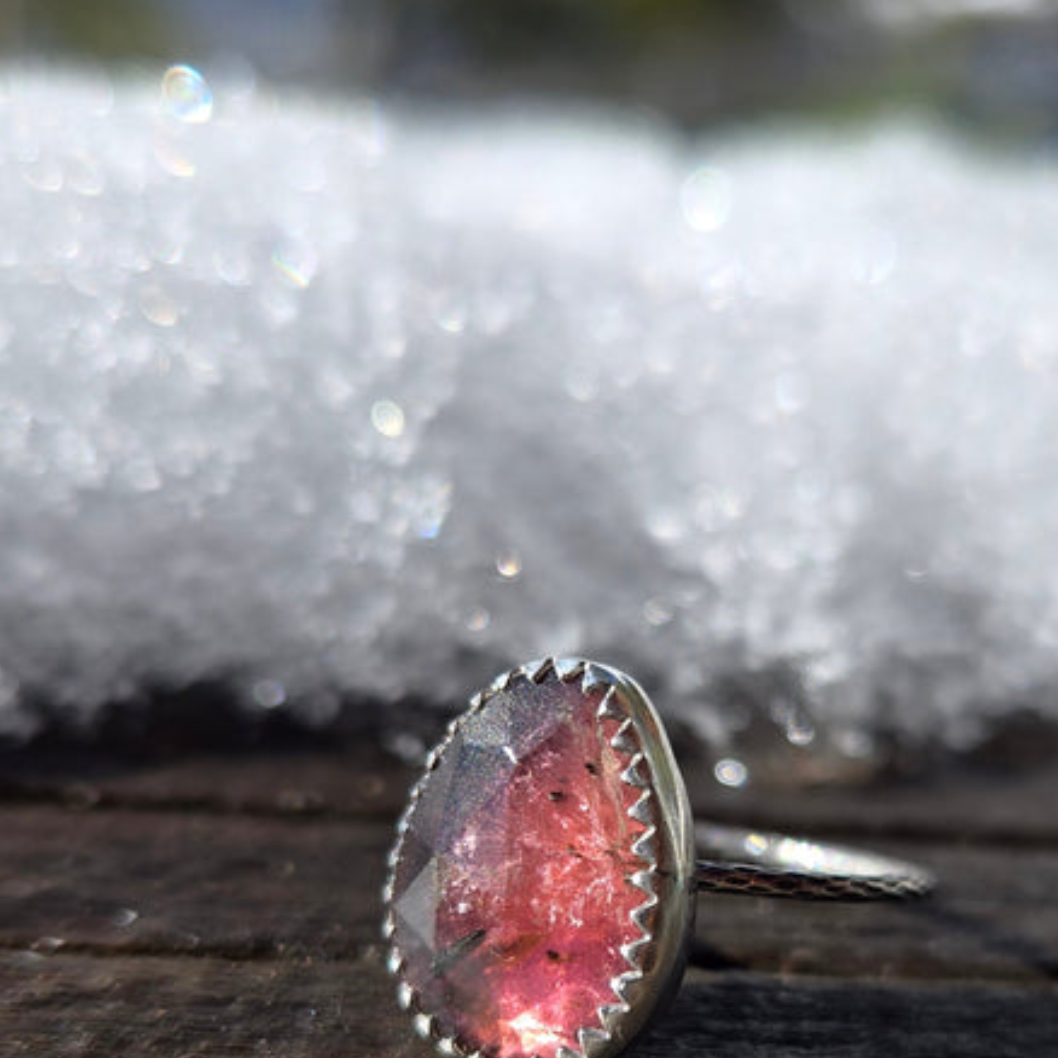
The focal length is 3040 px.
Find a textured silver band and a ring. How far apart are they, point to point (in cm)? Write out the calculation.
Textured silver band: pixel (803, 868), depth ≈ 12.3 cm
Ring: pixel (571, 873), depth ≈ 11.7 cm
Difference in the image plane ≈ 0.9 cm
Depth difference = 12.3 - 11.7 = 0.6 cm
Straight-line distance = sqrt(difference in the image plane^2 + depth difference^2) = sqrt(0.9^2 + 0.6^2) = 1.1 cm
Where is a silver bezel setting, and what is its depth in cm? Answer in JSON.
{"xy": [650, 882], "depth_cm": 11.3}
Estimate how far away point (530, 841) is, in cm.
11.8
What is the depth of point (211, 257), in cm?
13.7
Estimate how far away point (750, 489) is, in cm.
14.0
